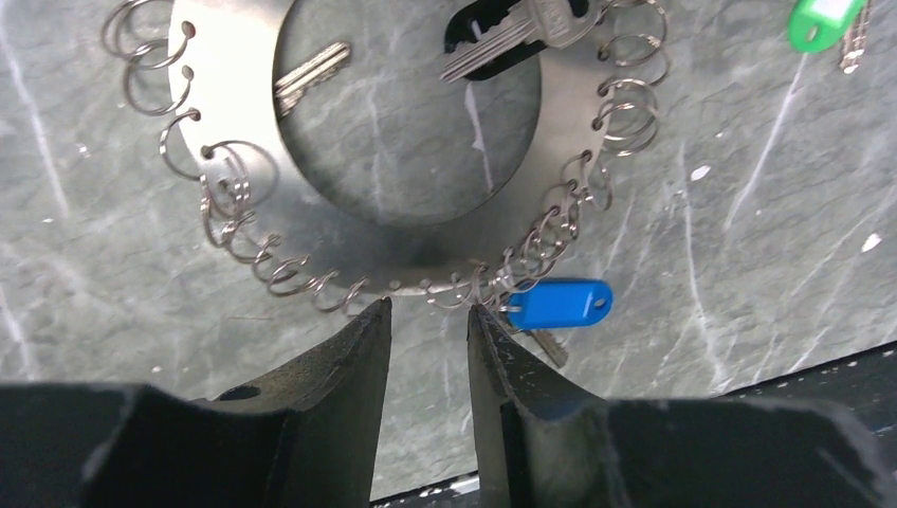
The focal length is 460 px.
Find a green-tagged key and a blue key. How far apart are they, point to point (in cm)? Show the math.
Green-tagged key: pixel (820, 21), depth ≈ 15.8 cm
Blue key: pixel (568, 302), depth ≈ 19.6 cm
Offset across the image ≈ 12.9 cm
Depth offset = 19.6 - 15.8 = 3.8 cm
Straight-line distance = sqrt(offset across the image^2 + depth offset^2) = sqrt(12.9^2 + 3.8^2) = 13.4 cm
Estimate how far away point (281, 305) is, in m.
0.18
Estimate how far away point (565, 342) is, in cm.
21.2
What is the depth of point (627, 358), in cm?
22.3
